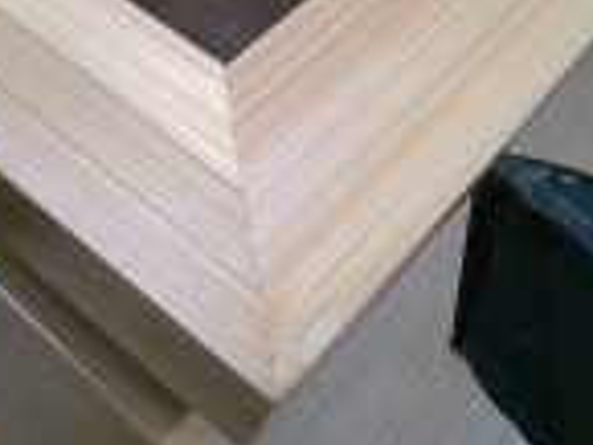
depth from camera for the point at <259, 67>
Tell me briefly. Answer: Depth: 0.082 meters.
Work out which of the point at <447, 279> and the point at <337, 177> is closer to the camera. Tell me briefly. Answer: The point at <337, 177> is closer.
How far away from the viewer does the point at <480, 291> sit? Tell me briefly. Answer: 0.093 meters.
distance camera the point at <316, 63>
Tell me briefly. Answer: Estimated at 0.084 meters.
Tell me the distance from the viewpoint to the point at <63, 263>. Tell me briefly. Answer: The camera is 0.073 meters from the point at <63, 263>.
